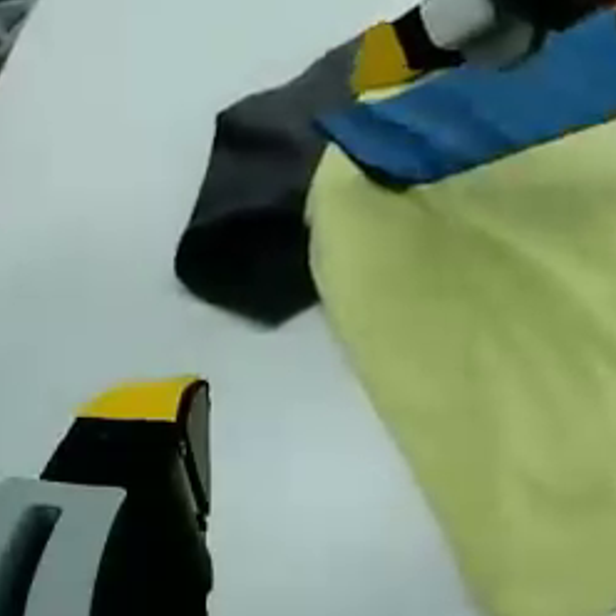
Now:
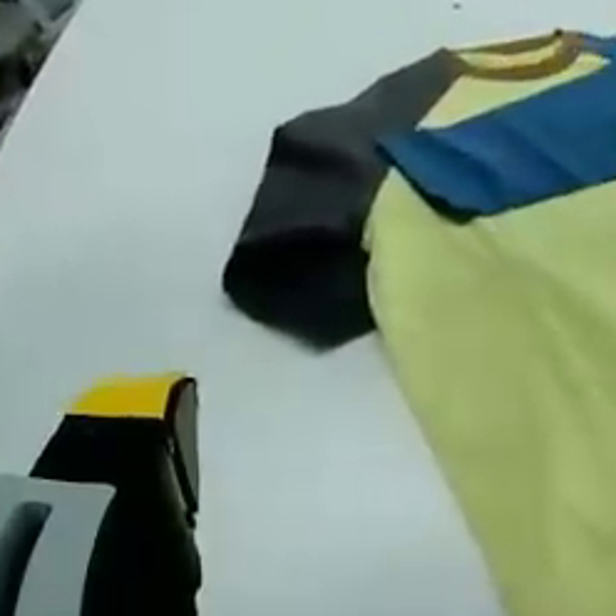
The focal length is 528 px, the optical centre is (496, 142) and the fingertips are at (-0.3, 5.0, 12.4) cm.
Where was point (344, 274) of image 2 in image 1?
[290, 252]
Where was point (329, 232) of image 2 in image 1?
[272, 211]
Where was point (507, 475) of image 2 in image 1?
[459, 439]
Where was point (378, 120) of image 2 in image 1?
[317, 97]
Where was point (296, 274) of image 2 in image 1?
[245, 256]
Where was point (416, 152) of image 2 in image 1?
[353, 126]
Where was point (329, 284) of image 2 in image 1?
[276, 263]
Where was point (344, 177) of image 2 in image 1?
[284, 156]
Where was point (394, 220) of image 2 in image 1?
[334, 194]
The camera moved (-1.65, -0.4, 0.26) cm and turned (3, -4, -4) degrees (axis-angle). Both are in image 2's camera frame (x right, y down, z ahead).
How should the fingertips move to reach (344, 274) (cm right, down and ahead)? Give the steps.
Same point in image 1: (290, 252)
Lens distortion: too large to triangulate
Depth ~ 25.7 cm
Right of the camera ~ -7.8 cm
Down from the camera ~ 6.8 cm
From the fingertips = (right, down, depth) - fingertips = (-7.8, 6.8, 25.7) - (-0.3, 5.0, 12.4) = (-7.5, 1.8, 13.3) cm
Would the fingertips close on that exact spot? no
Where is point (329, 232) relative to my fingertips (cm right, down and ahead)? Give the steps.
Same point in image 1: (272, 211)
Lens distortion: too large to triangulate
Depth ~ 26.6 cm
Right of the camera ~ -8.8 cm
Down from the camera ~ 4.7 cm
From the fingertips = (right, down, depth) - fingertips = (-8.8, 4.7, 26.6) - (-0.3, 5.0, 12.4) = (-8.5, -0.3, 14.2) cm
Would the fingertips close on that exact spot? no
